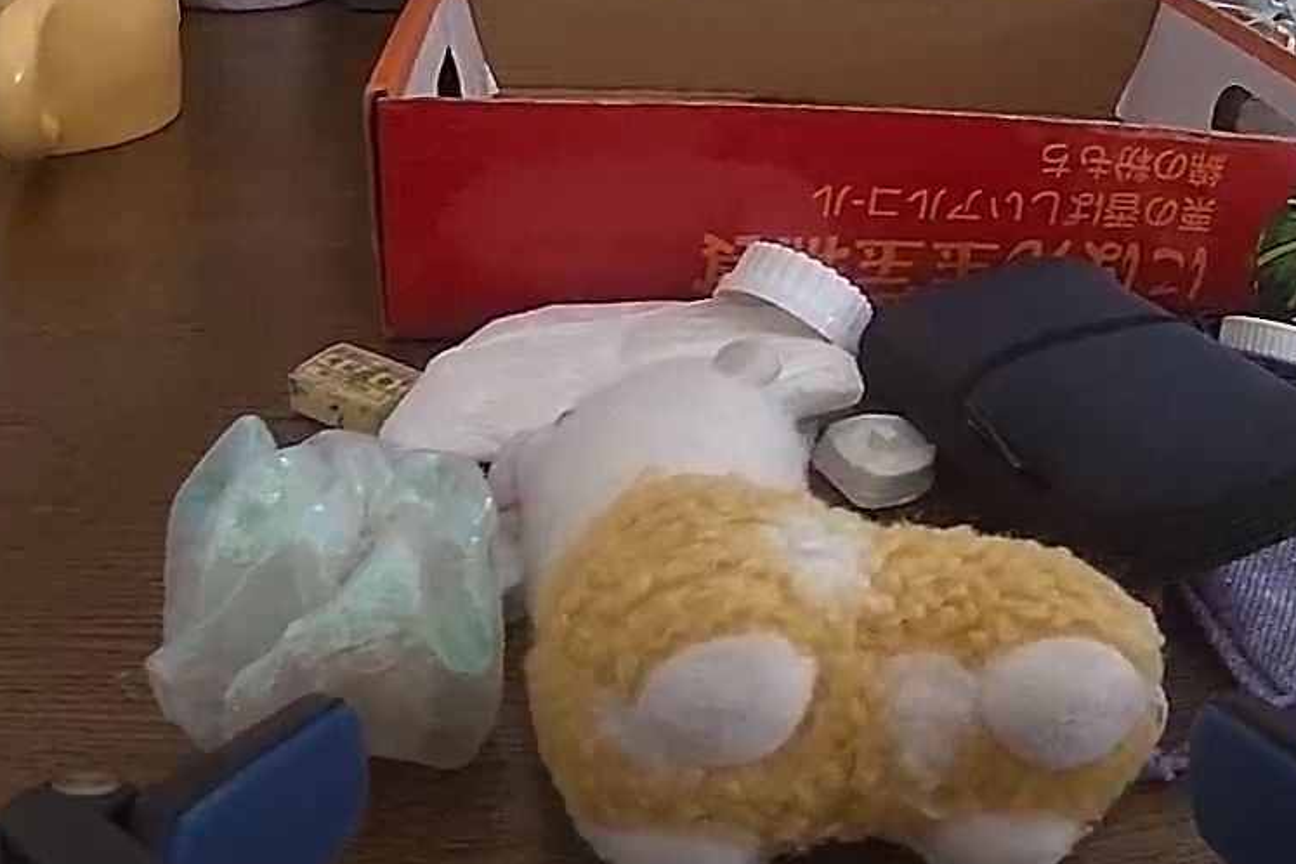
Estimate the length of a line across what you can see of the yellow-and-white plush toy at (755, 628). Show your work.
True span ≈ 9.5 cm
Edge pixels: (535, 639), (1145, 609)
Span in the image = √((1145 − 535)² + (639 − 609)²) = 611 px
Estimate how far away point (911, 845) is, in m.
0.200
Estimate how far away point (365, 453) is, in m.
0.217
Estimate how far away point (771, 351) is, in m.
0.316
